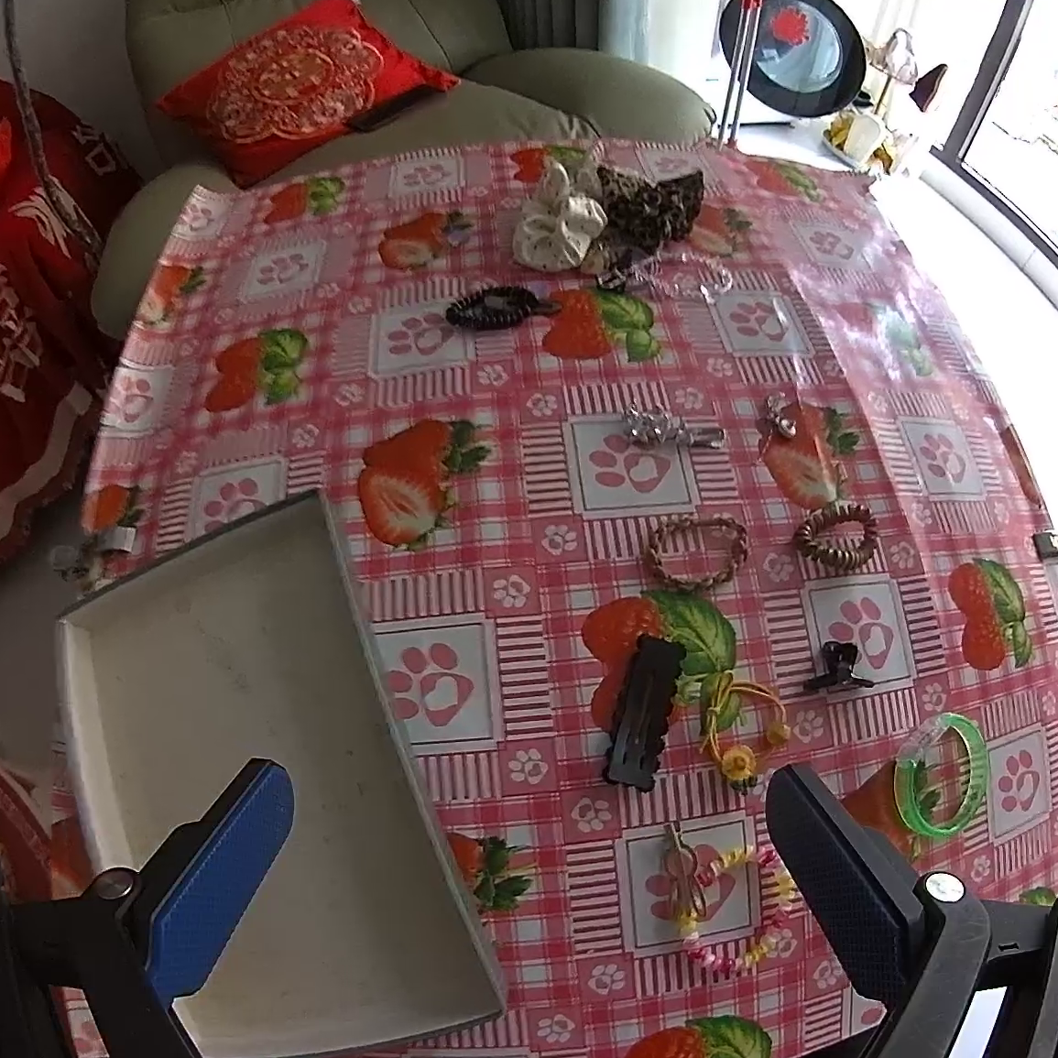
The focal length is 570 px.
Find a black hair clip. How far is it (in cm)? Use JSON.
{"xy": [645, 701], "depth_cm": 28.3}
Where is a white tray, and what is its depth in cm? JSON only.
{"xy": [233, 651], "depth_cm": 29.5}
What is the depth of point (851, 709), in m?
0.282
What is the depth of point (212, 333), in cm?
38.0
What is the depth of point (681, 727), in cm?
28.3
